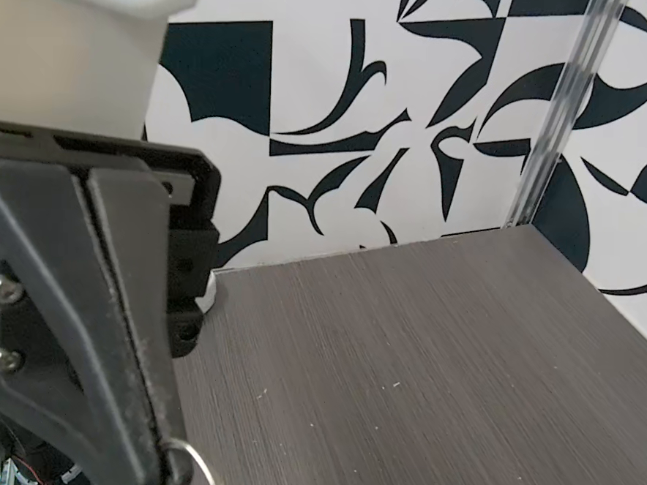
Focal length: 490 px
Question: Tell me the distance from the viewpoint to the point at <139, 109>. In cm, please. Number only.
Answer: 15.1

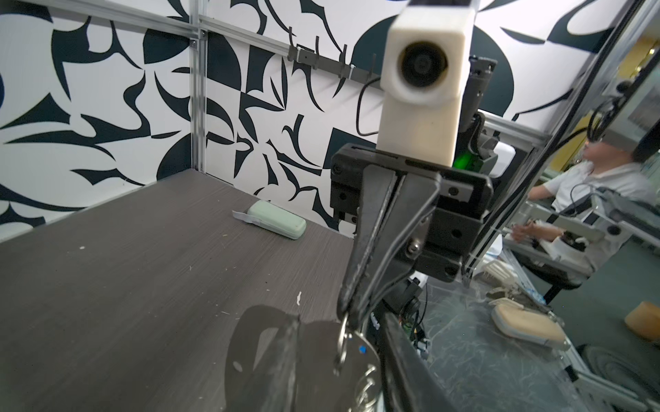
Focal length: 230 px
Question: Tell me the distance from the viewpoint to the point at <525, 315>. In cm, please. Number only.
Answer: 61.5

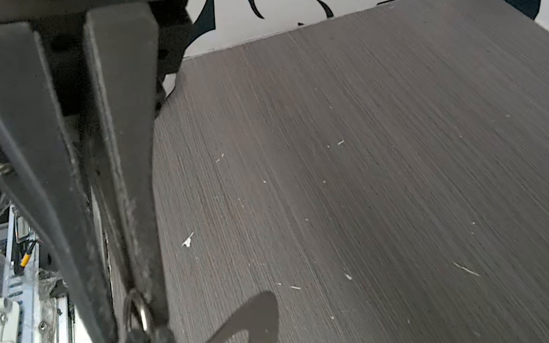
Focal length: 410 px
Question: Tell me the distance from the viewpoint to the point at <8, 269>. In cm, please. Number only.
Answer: 45.5

